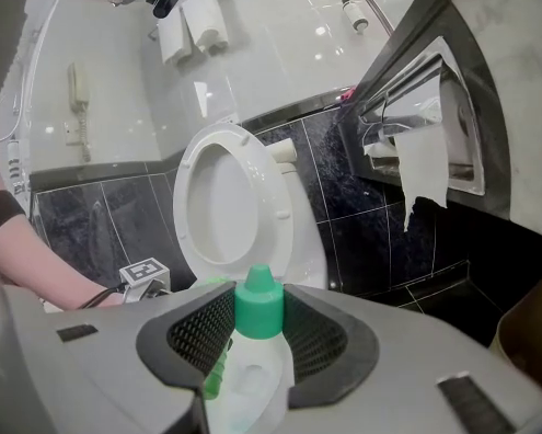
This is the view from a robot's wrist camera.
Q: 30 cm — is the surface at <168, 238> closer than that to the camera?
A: nope
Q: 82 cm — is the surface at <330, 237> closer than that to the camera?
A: yep
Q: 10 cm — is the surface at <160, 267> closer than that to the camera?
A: nope
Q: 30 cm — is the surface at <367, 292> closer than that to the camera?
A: nope
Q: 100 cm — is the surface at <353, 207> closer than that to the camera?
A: yep
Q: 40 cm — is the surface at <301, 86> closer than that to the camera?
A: nope
